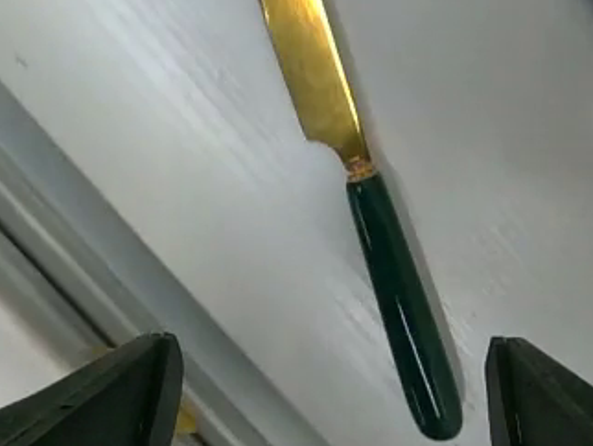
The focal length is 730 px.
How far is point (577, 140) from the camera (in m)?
0.179
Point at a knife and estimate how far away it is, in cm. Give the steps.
Location: (299, 34)
Endpoints: (308, 137), (359, 120)
Span in pixels = √((359 - 308)² + (137 - 120)²) = 54 px
Actual span ≈ 1.4 cm
Distance = focal length · actual span / span in pixels = 730 · 1.4 / 54 = 18.9 cm
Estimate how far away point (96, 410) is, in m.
0.111
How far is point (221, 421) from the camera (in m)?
0.234
